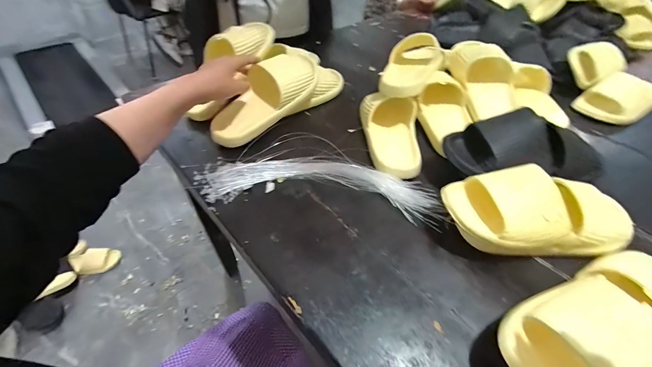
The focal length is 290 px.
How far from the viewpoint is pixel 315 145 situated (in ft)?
1.65

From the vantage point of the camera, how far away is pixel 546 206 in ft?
1.14

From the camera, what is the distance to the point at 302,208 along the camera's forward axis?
44.1 centimetres

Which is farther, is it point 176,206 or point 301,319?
point 176,206

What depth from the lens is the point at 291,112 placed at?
1.864ft

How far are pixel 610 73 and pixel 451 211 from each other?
66.8 centimetres

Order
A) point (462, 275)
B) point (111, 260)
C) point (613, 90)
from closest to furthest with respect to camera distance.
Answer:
1. point (462, 275)
2. point (613, 90)
3. point (111, 260)

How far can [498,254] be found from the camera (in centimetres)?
39.1

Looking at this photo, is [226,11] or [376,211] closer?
[376,211]

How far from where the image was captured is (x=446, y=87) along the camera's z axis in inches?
22.10

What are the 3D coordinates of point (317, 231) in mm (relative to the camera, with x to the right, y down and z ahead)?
(-12, 70, 412)

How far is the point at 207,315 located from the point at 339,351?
1.09 meters

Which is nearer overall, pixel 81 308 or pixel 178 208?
pixel 81 308

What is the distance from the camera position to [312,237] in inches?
15.99

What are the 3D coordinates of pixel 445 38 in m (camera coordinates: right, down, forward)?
(0.359, -0.435, 0.855)

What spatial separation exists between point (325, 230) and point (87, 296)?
138.5 cm

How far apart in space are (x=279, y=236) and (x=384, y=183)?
0.608ft

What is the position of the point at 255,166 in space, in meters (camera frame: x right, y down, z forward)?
(-0.114, -0.028, 0.463)

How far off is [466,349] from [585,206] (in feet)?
0.89

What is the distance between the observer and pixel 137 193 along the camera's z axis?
1.70 m

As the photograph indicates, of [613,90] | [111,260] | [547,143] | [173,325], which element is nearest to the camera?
[547,143]

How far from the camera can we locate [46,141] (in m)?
0.29

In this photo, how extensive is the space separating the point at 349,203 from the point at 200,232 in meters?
1.23
